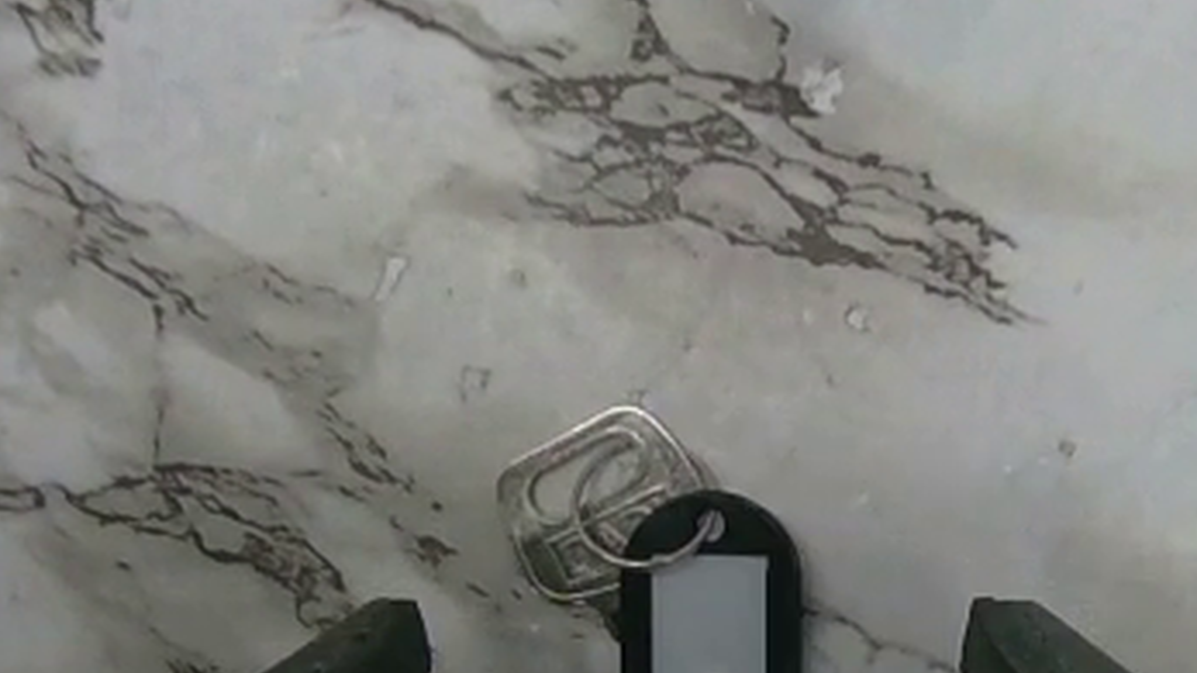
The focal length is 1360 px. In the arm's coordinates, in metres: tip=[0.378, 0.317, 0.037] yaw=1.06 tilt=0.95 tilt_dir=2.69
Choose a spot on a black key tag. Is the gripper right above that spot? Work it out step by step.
Black key tag: at (715, 616)
Spot straight below the gripper: (709, 617)
Gap right in the picture ≈ 0.000 m
Gap up in the picture ≈ 0.000 m
Picture right, in the arm's axes = (cos(yaw), sin(yaw)) = (cos(1.06), sin(1.06)) = (0.489, 0.872)
Picture up, in the arm's axes = (-sin(yaw), cos(yaw)) = (-0.872, 0.489)
Move = gap right · picture right + gap up · picture up = 0.000 · (0.489, 0.872) + 0.000 · (-0.872, 0.489) = (0.000, 0.000) m
Goal = tip + move = (0.378, 0.317) + (0.000, 0.000) = (0.378, 0.317) m
Length of the move = √(0.000² + 0.000²) = 0.000 m
Lined up (within 0.02 m)? 0.000 < 0.02, so yes
